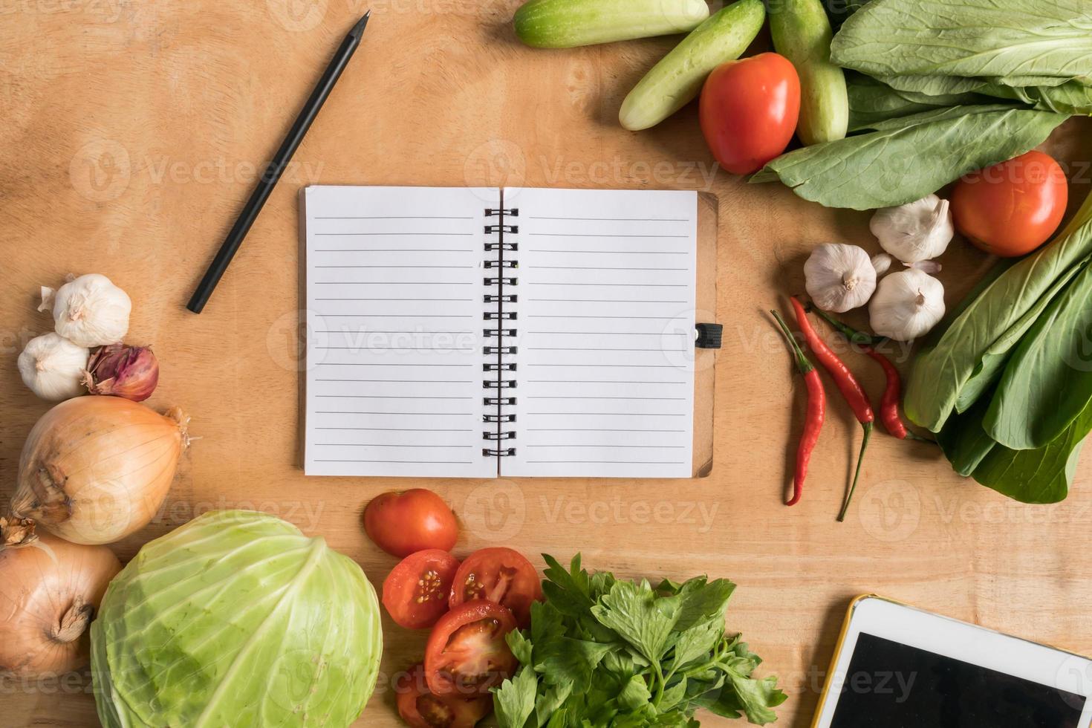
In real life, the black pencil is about 175 mm long.
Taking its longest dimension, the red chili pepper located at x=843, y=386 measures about 117 mm.
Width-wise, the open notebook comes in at 197 mm.
